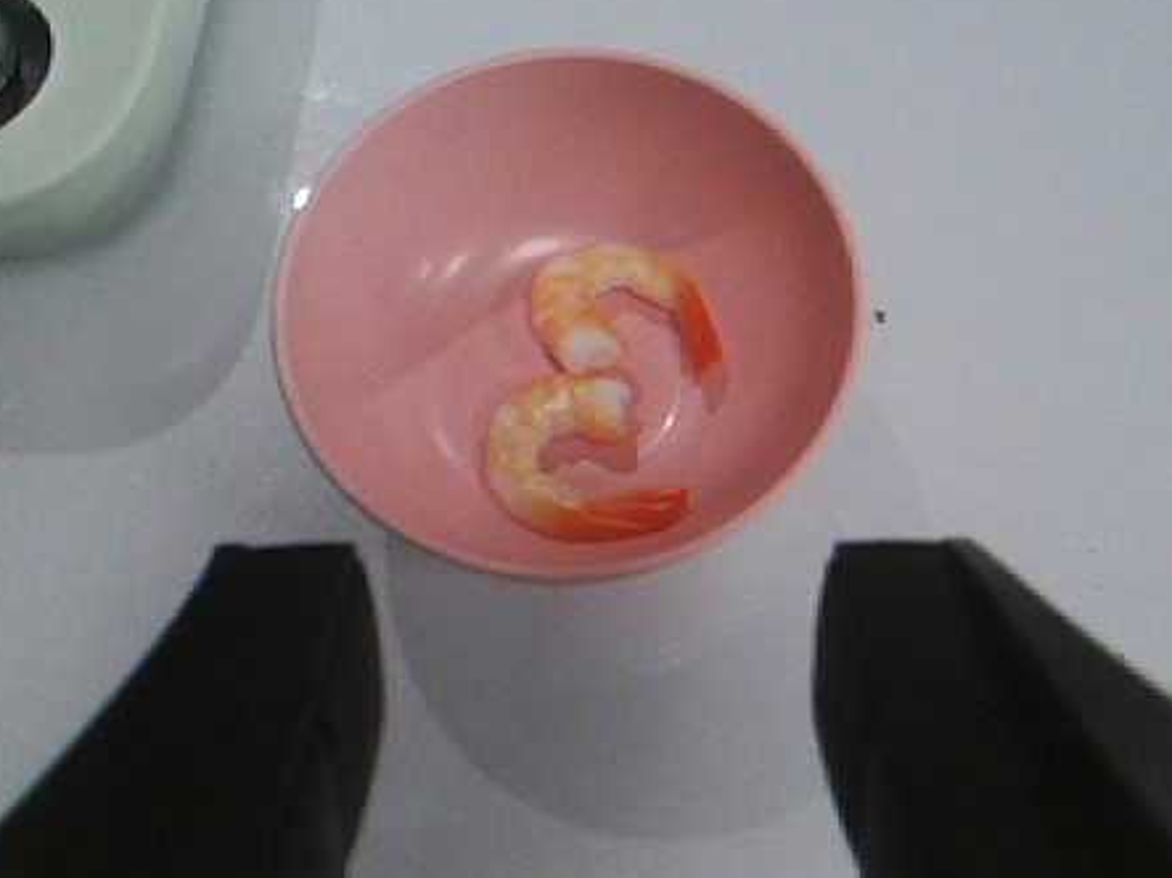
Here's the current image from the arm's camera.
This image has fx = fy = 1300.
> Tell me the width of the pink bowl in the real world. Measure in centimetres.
Somewhere near 13.3 centimeters.
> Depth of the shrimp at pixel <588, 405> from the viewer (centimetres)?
About 32.8 centimeters.
